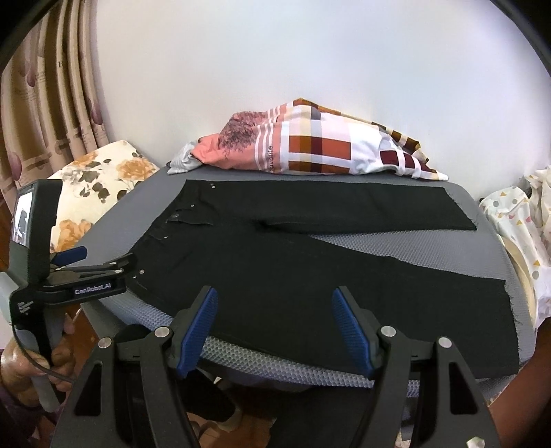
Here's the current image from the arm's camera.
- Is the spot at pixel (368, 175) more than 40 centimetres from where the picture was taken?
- yep
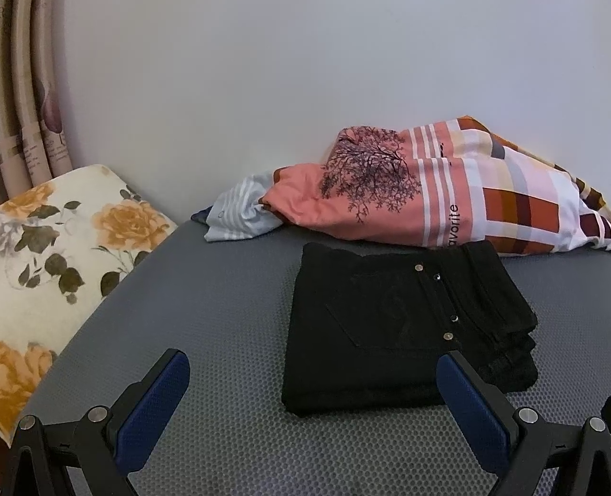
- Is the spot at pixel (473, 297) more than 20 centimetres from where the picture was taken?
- yep
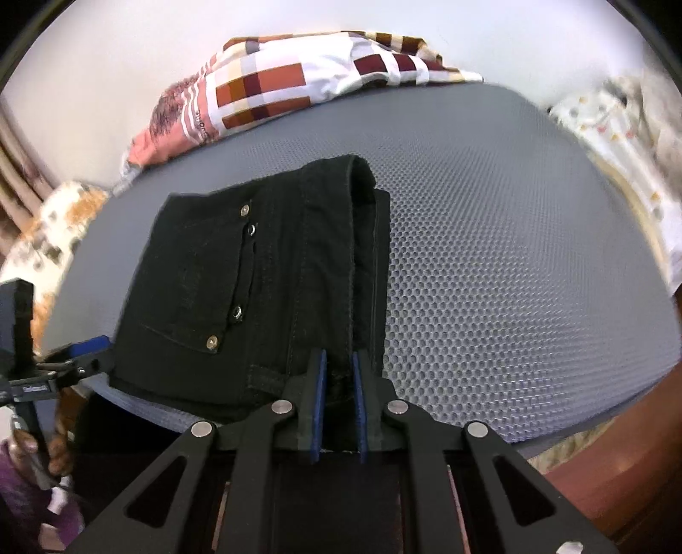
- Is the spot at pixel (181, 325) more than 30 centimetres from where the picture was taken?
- nope
